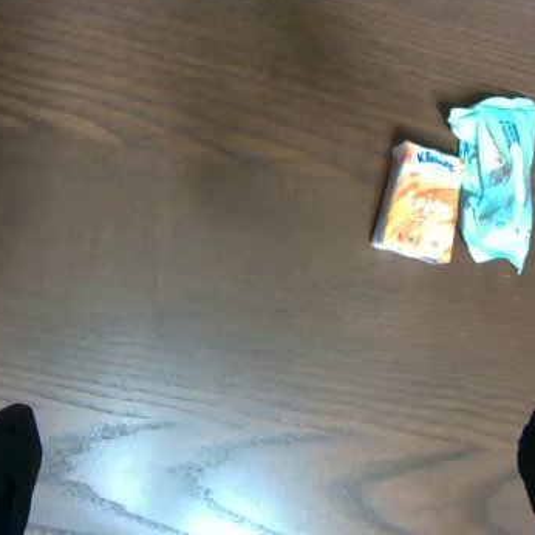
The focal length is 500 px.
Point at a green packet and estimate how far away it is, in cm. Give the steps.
Position in the image: (494, 126)
Opposite edges: (487, 260), (493, 98)
Span in pixels = √((493 - 487)² + (260 - 98)²) = 162 px
Physical span ≈ 11.1 cm
Depth = focal length × physical span / span in pixels = 500 × 11.1 / 162 = 34.3 cm
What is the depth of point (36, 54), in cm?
33.6
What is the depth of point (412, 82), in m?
0.372
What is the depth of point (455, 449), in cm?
36.1
